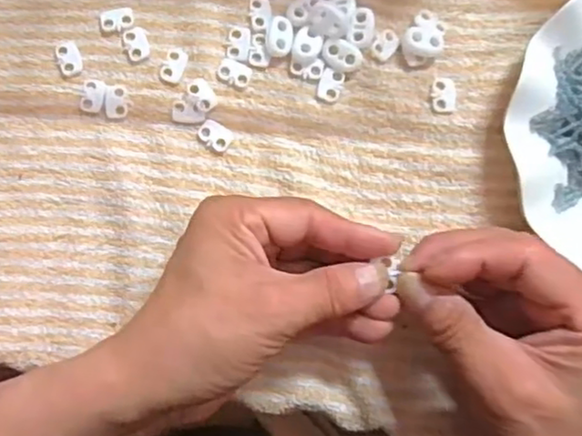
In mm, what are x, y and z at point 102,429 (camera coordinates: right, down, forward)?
(-79, 87, 256)

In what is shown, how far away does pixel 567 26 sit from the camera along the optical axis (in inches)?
13.52

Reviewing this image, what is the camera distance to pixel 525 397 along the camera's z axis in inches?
10.90

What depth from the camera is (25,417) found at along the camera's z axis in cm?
25.0

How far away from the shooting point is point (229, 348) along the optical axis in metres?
0.254

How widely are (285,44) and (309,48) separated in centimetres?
1.3

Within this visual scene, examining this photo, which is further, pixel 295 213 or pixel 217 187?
pixel 217 187

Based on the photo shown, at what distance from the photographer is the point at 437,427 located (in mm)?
339

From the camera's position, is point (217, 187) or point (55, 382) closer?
point (55, 382)

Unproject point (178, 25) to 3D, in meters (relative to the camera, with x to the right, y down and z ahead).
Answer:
(-0.063, -0.108, 0.333)

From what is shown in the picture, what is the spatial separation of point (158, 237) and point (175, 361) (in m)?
0.090

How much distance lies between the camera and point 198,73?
1.089 feet

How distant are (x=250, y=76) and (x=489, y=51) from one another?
0.132m

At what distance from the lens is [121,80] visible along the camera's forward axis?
32.6cm

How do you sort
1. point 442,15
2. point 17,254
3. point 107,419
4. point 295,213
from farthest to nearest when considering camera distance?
1. point 442,15
2. point 17,254
3. point 295,213
4. point 107,419

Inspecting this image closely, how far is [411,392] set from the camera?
13.43 inches

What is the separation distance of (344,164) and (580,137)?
117mm

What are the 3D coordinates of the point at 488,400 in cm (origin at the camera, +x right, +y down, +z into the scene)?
(7.8, 7.3, 28.1)

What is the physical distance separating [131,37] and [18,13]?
0.066 m

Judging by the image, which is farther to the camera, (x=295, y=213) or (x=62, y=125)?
(x=62, y=125)

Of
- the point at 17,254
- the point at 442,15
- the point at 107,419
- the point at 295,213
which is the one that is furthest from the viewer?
the point at 442,15

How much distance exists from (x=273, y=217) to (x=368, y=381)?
10.6 cm

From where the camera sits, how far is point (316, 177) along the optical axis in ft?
1.117
